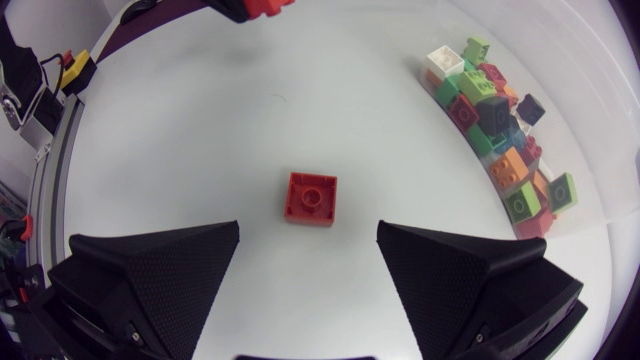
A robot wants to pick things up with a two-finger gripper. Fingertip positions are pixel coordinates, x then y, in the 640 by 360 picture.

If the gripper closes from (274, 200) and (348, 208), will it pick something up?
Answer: Yes

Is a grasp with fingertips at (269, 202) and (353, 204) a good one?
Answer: Yes

